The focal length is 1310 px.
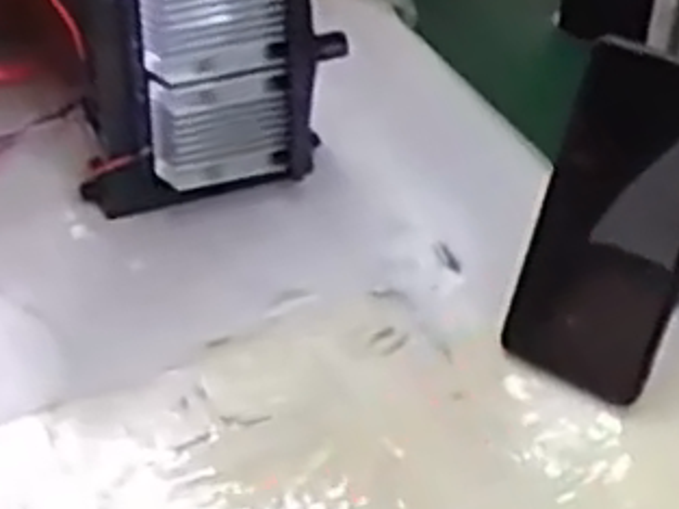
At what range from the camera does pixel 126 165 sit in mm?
721

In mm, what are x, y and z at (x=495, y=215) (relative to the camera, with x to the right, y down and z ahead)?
(86, -21, 726)

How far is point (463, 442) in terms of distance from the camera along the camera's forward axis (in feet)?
2.02

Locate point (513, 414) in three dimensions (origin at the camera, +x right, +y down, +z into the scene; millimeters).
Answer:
(83, 77, 628)

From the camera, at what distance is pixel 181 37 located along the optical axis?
0.67 m

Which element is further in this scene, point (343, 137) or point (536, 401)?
point (343, 137)

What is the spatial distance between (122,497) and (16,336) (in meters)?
0.13

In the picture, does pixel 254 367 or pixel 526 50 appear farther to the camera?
pixel 526 50

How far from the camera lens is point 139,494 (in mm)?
587

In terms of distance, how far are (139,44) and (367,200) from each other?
0.536ft

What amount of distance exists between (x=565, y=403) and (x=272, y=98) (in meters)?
0.23

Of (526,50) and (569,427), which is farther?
(526,50)

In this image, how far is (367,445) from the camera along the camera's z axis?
2.015 ft

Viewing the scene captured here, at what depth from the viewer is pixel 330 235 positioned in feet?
2.40

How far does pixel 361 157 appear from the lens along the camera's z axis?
2.577ft

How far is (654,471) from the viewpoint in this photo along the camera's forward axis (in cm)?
64.3

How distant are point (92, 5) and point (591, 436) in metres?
0.33

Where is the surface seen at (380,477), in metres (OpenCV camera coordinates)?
(0.019, 0.103, 0.600)

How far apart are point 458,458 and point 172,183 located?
0.23m

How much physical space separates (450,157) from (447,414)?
0.20m

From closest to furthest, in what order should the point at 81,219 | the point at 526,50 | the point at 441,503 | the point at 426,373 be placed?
the point at 441,503 → the point at 426,373 → the point at 81,219 → the point at 526,50

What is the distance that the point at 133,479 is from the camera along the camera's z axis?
0.59 m

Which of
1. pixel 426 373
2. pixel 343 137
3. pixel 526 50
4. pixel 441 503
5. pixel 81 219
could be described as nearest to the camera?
pixel 441 503
